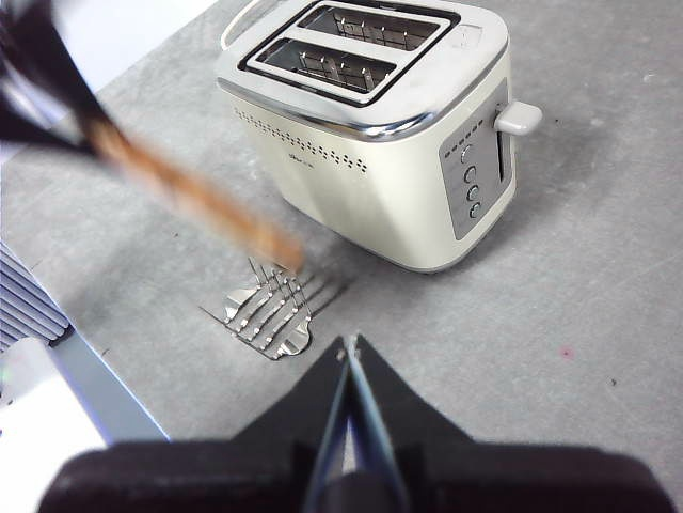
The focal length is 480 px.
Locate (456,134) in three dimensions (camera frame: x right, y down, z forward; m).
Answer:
(0.074, -0.084, 0.336)

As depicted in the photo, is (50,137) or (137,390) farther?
(137,390)

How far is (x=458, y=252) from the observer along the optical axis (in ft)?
1.377

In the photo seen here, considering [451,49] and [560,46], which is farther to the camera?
[560,46]

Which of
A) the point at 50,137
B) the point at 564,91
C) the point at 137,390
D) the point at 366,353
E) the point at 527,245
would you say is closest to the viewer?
the point at 366,353

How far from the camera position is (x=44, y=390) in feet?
1.637

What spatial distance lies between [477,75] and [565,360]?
0.723 ft

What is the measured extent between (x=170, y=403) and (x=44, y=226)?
0.394m

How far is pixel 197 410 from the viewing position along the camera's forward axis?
436 millimetres

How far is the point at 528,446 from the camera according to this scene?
0.192 feet

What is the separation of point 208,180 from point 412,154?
0.389 metres

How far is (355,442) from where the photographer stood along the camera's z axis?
0.117 m

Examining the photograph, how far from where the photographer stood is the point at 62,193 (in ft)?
2.359

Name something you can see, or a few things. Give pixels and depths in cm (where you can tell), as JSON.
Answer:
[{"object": "toaster", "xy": [375, 128], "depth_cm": 31.9}, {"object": "blurred bread", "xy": [193, 198]}, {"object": "rack", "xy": [271, 310], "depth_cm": 48.0}]

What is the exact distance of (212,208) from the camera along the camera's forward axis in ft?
0.974

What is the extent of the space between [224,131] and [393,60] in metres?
0.408

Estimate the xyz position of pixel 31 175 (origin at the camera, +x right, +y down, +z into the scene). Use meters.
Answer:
(-0.514, -0.128, 0.780)

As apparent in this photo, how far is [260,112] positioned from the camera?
1.316 ft
